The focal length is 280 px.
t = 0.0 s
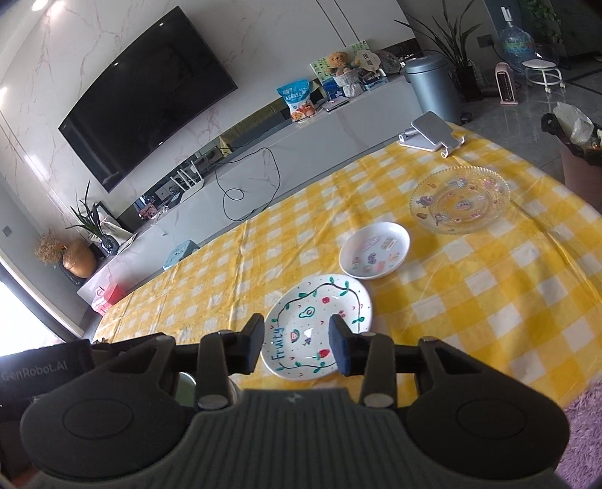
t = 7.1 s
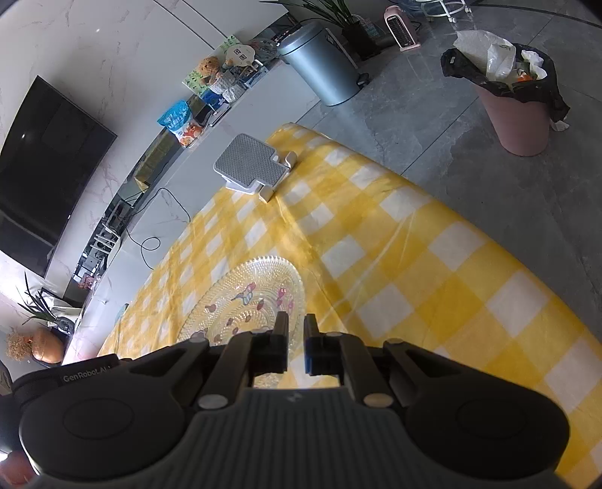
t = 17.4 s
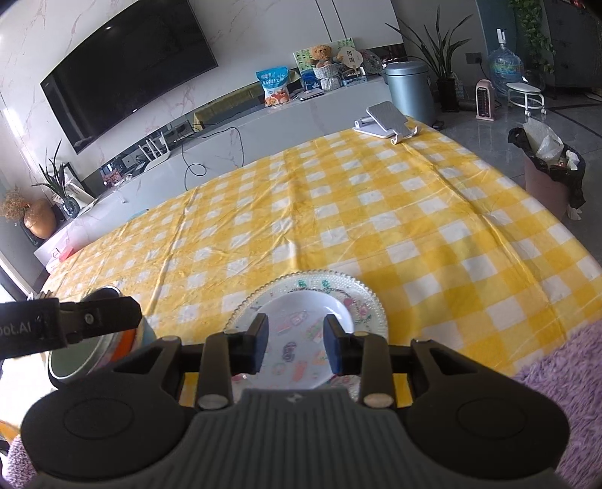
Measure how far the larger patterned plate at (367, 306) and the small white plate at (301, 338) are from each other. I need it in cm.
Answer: Roughly 5.9 centimetres.
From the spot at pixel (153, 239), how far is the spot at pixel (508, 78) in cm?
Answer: It comes to 221.5 centimetres.
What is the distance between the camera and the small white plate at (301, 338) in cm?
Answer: About 22.1 centimetres from the camera.
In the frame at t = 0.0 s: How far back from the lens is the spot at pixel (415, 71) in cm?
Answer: About 109.0 centimetres from the camera.
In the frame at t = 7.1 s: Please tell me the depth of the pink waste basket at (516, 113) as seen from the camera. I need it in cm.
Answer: Depth: 39.6 centimetres.
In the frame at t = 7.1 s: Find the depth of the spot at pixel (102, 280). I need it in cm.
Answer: Depth: 143.3 centimetres.
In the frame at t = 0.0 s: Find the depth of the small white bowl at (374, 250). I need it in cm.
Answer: 35.5 centimetres.
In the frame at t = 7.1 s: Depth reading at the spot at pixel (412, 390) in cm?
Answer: 6.1 centimetres or so.
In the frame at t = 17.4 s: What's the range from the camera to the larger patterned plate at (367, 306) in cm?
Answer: The larger patterned plate at (367, 306) sits about 22.2 centimetres away.
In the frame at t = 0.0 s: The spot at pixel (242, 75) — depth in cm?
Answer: Depth: 140.8 centimetres.
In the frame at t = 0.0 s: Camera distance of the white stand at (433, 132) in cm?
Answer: Close to 42.5 centimetres.
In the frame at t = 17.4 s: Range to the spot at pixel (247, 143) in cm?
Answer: 148.4 centimetres.
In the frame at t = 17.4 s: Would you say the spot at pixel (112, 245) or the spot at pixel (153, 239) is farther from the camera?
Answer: It's the spot at pixel (112, 245).
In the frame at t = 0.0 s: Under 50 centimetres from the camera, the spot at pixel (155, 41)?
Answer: No
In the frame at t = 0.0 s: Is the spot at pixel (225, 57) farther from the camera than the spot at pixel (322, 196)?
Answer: Yes
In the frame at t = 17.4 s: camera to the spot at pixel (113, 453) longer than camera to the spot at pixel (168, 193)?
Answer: No
